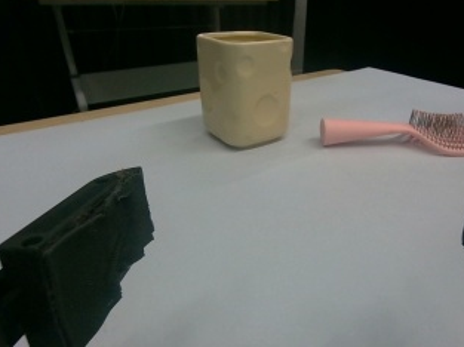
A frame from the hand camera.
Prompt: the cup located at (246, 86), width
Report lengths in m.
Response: The cup located at (246, 86): about 0.096 m.

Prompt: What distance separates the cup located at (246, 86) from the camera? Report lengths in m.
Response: 0.312 m or so.

